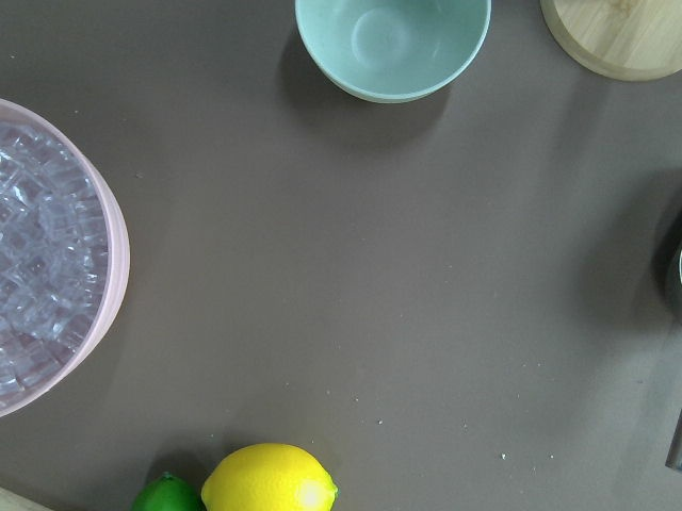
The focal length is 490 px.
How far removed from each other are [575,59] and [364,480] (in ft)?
1.224

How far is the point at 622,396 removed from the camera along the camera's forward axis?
1.256ft

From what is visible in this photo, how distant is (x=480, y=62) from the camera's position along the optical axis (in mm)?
396

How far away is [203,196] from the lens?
1.287 feet

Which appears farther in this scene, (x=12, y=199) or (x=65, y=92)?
(x=65, y=92)

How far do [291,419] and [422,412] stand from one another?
0.335 feet

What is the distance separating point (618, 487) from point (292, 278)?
0.300m

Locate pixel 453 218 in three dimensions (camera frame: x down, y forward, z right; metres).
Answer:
(-0.028, 0.390, 0.088)

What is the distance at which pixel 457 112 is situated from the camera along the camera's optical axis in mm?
394

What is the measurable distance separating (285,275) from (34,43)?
278 millimetres

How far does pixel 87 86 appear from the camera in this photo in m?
0.396

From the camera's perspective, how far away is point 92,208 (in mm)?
318

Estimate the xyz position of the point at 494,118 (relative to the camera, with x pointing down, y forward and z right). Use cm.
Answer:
(-10.8, 39.4, 12.2)

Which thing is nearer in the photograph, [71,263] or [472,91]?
[71,263]

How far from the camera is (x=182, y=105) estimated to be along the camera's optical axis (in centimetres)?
39.6

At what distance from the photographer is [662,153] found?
0.392m

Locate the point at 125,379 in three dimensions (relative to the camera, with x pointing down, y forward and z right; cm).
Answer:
(9.8, 38.5, -17.0)

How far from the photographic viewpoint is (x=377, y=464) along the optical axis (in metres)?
0.381

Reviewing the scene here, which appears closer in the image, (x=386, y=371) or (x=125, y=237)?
(x=125, y=237)

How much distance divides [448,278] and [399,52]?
7.11 inches

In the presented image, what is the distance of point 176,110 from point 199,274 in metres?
0.133
